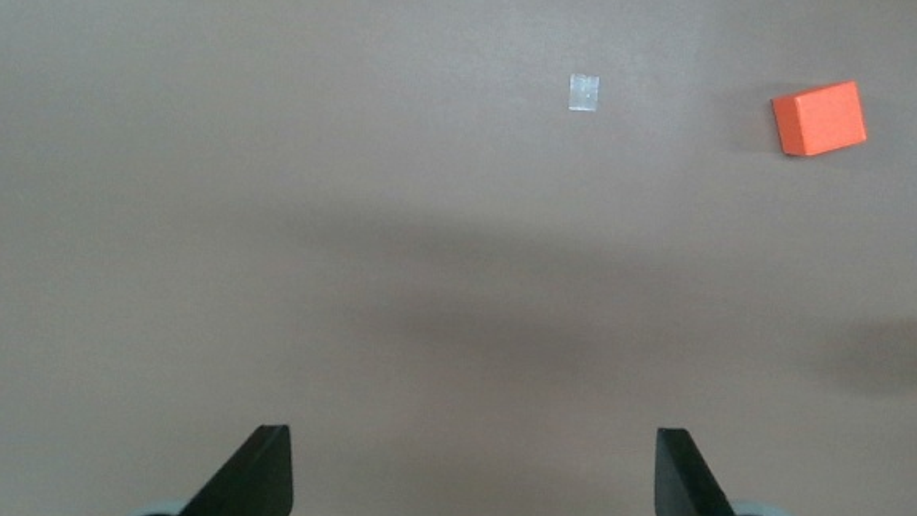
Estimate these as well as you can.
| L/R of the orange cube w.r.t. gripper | right |
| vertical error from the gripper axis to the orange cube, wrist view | 4.1 inches up |
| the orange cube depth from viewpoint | 19.4 inches |
